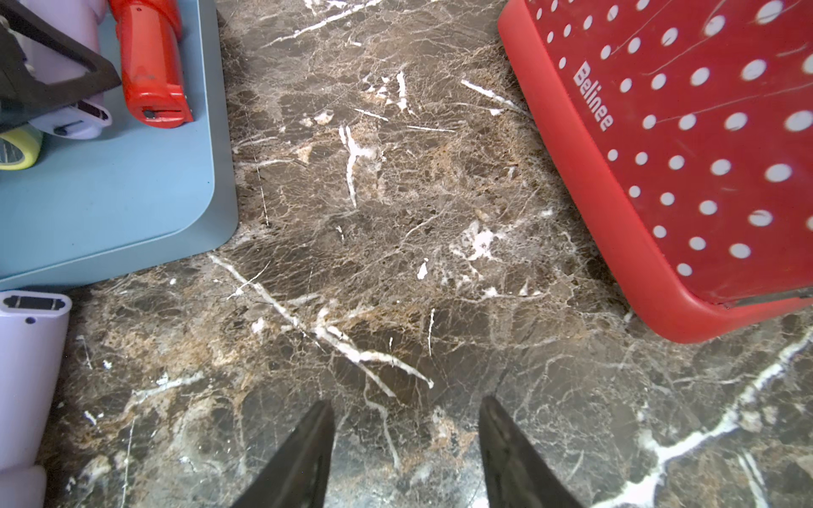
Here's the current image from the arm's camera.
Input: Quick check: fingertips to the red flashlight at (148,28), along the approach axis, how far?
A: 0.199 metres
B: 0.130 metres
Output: A
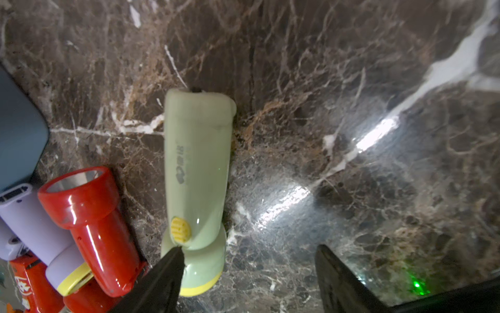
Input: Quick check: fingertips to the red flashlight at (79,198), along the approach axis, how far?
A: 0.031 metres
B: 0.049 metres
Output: B
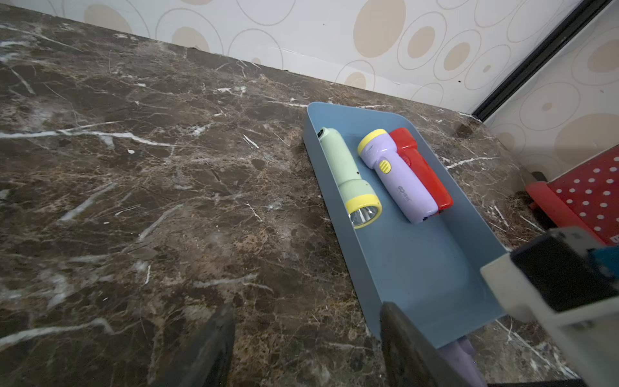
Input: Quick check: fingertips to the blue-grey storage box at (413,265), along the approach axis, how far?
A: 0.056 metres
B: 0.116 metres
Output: B
